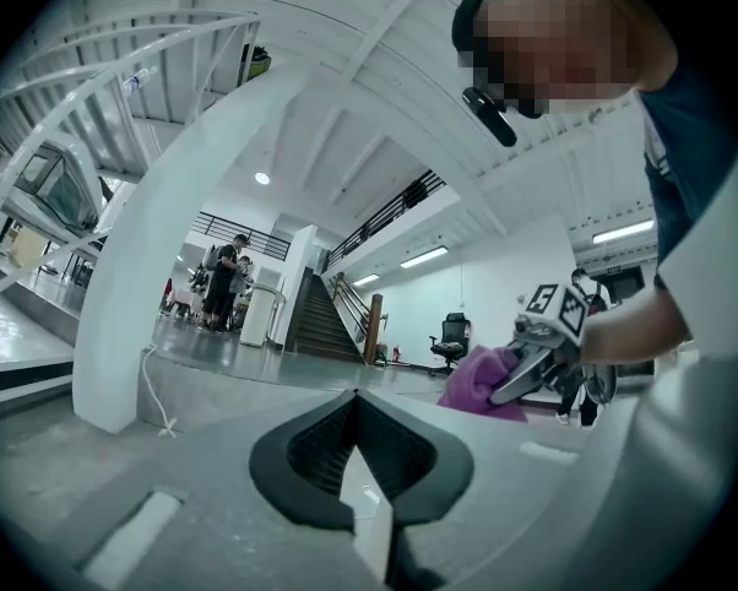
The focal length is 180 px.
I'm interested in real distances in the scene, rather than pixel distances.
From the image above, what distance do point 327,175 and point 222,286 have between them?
18.542ft

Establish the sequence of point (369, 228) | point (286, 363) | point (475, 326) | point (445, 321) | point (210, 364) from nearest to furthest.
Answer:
point (210, 364), point (286, 363), point (475, 326), point (445, 321), point (369, 228)

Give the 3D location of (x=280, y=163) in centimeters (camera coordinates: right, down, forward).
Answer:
(-312.5, -477.3, 544.4)

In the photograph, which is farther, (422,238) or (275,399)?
(422,238)

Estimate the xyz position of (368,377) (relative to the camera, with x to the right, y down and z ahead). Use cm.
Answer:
(-0.2, 74.1, 159.5)

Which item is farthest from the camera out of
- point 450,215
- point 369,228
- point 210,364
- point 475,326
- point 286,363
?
point 369,228

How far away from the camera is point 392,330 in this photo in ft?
15.642

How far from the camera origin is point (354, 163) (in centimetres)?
533.5

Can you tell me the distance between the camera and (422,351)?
3.849 m

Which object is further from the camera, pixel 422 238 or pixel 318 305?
pixel 318 305

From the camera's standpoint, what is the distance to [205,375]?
0.555 m

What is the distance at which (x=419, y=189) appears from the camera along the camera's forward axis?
3.562m

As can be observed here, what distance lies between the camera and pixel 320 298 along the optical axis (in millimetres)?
5002

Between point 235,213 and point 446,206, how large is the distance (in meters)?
7.125

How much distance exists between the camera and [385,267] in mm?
5322

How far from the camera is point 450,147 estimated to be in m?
1.869

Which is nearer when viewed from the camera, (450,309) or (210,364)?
(210,364)

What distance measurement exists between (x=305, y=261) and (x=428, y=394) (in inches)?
97.17

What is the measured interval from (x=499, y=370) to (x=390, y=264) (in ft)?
16.345

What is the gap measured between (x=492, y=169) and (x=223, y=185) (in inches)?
330.00

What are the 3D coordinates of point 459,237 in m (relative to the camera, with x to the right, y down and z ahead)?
(1.825, -1.182, 3.492)

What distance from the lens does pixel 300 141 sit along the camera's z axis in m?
4.657

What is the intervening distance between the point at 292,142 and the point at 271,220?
3032 millimetres
